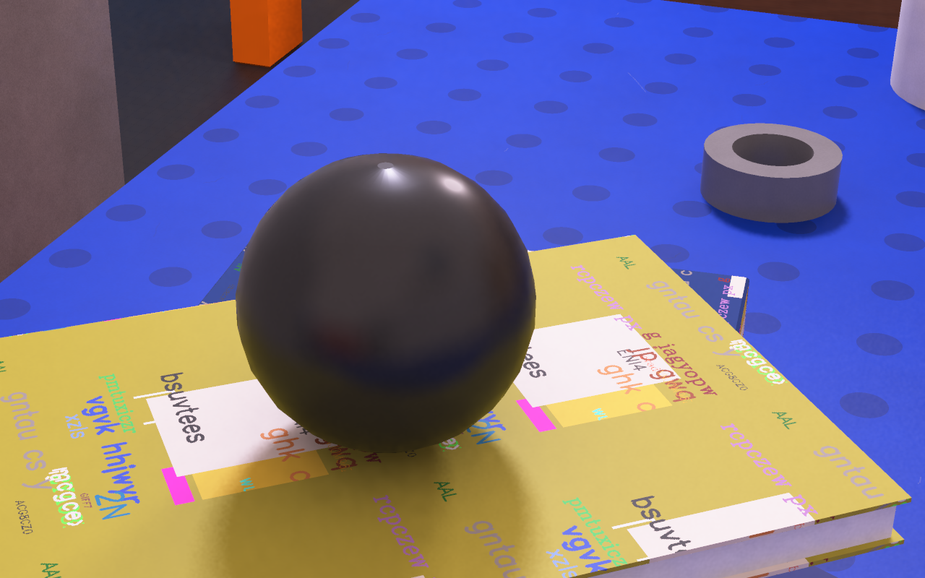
- Before I pick it up, is the roll of tape near (770,184) wider than 1 inch? Reply YES or NO.
- YES.
- Before I pick it up, is the ball near (386,303) wider than 3 inches? Reply YES or NO.
- NO.
